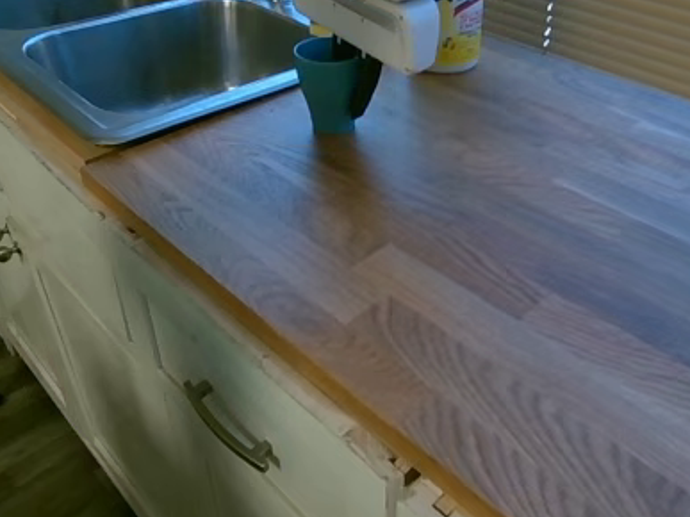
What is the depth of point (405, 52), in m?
0.696
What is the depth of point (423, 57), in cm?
70.0
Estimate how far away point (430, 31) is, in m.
0.692
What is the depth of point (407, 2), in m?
0.673
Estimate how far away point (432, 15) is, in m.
0.687
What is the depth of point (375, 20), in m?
0.715
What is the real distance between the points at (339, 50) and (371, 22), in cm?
8.0
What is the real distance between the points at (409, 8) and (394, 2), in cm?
1.5
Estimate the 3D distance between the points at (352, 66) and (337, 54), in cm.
2.1
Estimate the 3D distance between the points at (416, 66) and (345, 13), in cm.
10.9
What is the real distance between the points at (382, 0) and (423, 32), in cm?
5.0
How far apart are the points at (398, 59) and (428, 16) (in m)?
0.054
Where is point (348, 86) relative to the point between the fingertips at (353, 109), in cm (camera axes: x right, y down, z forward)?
-0.5, -2.5, -1.5
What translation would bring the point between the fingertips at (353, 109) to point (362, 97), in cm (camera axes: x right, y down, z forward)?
1.2, -1.1, -3.5
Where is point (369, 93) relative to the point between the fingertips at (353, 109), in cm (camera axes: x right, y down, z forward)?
2.0, -1.5, -3.0
